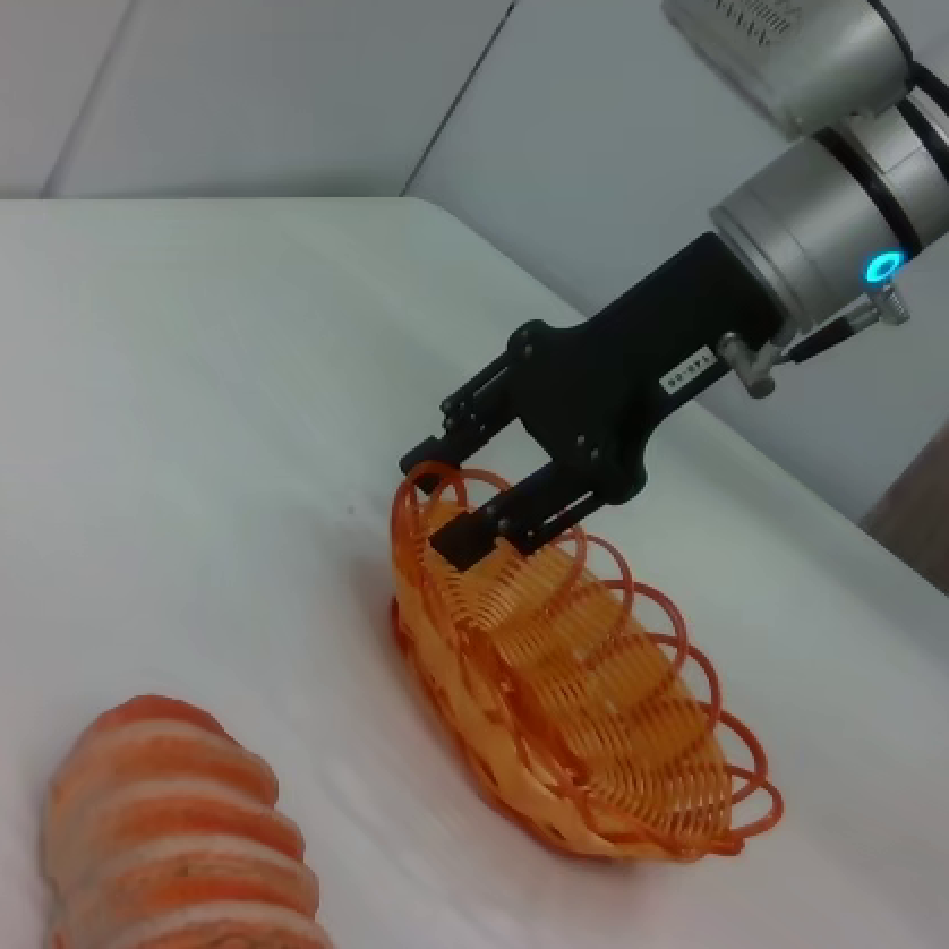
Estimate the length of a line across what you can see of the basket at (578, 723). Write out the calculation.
Actual size ≈ 15.0 cm
Edge pixels: (436, 465), (679, 861)
Apparent size = sqrt((679 - 436)^2 + (861 - 465)^2) = 465 px
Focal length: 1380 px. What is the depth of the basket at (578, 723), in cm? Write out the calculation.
Distance from the camera = focal length * actual size / apparent size = 1380 * 15.0 / 465 = 44.5 cm
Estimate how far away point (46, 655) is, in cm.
39.7
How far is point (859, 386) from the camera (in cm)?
88.5
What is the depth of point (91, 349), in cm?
55.6
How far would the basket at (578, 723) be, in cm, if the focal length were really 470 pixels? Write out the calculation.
Distance from the camera = focal length * actual size / apparent size = 470 * 15.0 / 465 = 15.2 cm
